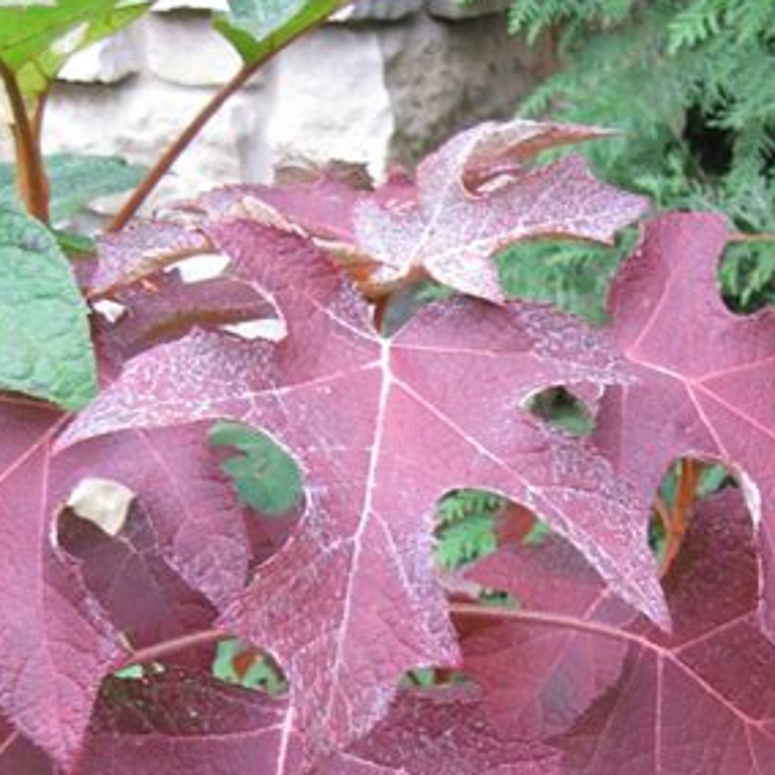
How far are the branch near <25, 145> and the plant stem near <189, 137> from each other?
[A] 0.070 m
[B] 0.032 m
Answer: A
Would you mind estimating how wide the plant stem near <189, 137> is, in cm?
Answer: 0.4 cm
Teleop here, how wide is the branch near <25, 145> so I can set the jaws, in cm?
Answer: 0.7 cm
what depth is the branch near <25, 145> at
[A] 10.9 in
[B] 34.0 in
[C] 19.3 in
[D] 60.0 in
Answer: B
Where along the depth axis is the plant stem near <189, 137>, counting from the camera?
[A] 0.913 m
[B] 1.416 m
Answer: A
